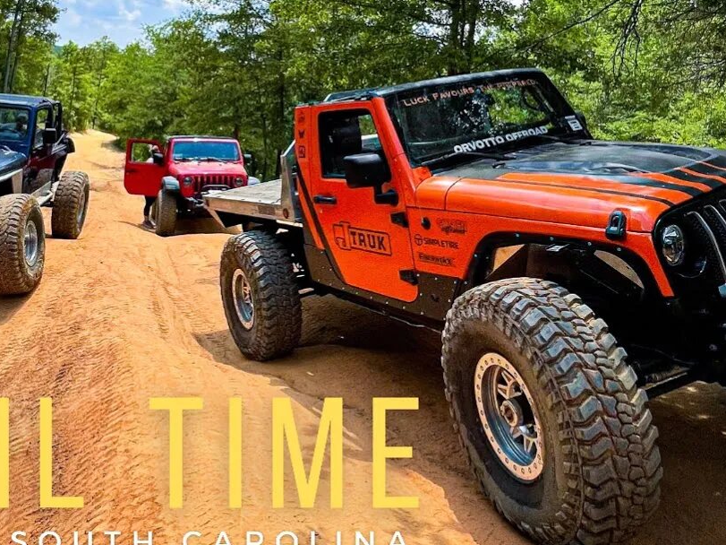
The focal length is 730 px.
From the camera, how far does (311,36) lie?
14319 millimetres

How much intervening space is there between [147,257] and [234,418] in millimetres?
5906

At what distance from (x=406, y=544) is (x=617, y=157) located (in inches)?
94.7

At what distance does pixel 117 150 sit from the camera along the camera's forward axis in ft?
183

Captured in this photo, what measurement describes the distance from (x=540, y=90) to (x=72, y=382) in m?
4.14

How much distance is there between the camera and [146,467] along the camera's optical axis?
3.85 meters

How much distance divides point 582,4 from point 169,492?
10709 millimetres

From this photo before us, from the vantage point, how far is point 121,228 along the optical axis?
1242cm

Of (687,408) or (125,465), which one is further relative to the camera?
(687,408)

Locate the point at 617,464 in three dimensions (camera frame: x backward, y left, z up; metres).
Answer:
(-2.98, -0.99, -0.75)

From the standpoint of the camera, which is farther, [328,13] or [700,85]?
[328,13]

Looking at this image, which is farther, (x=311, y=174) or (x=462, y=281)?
(x=311, y=174)

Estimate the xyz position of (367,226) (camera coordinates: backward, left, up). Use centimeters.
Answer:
(-488, -2, 31)

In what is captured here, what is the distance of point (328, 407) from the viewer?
479cm

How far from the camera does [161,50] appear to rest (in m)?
34.1

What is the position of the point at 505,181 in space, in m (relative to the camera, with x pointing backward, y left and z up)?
(-3.99, -0.75, 0.49)

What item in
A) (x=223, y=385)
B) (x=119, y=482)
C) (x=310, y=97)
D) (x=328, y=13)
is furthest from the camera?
(x=310, y=97)

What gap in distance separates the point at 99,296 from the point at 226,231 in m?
5.89

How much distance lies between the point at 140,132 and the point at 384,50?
110ft

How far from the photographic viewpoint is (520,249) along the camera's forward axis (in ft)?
12.8

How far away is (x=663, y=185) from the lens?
139 inches

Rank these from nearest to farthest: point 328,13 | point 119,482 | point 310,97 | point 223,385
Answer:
point 119,482 < point 223,385 < point 328,13 < point 310,97

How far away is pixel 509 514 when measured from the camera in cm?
342
